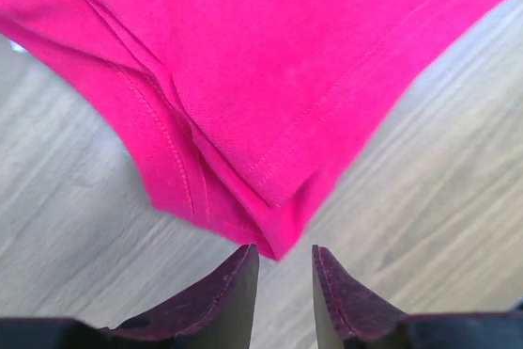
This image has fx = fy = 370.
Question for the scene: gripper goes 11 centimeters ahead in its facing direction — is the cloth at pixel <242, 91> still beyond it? No.
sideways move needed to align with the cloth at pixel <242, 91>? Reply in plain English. In the left-right direction, the cloth at pixel <242, 91> is displaced from the claw by 1.7 centimeters to the left.
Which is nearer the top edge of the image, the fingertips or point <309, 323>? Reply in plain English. The fingertips are closer to the top edge than point <309, 323>.
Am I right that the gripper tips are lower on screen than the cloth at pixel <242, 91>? Yes.
